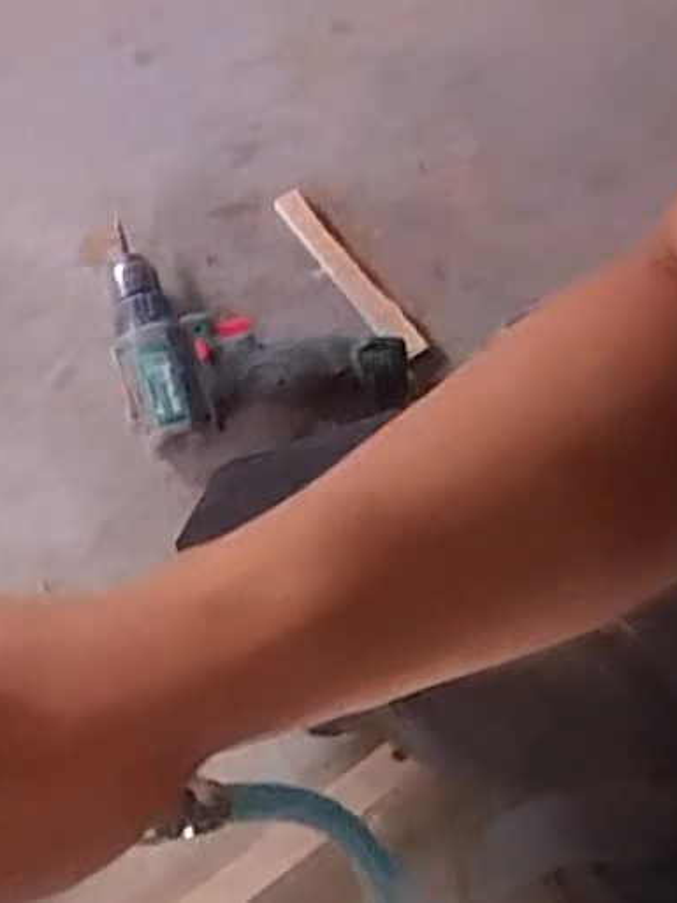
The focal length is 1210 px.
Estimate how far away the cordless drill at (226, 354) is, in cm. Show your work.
Endpoints: (107, 271), (406, 397)
Physical span ≈ 23.8 cm
Span in the image = √((406 - 107)² + (397 - 271)²) = 324 px
Distance = focal length × physical span / span in the image = 1210 × 23.8 / 324 = 88.9 cm
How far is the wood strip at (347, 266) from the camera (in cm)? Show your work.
Endpoints: (280, 196), (419, 355)
Physical span ≈ 15.9 cm
Span in the image = √((419 - 280)² + (355 - 196)²) = 211 px
Distance = focal length × physical span / span in the image = 1210 × 15.9 / 211 = 91.2 cm
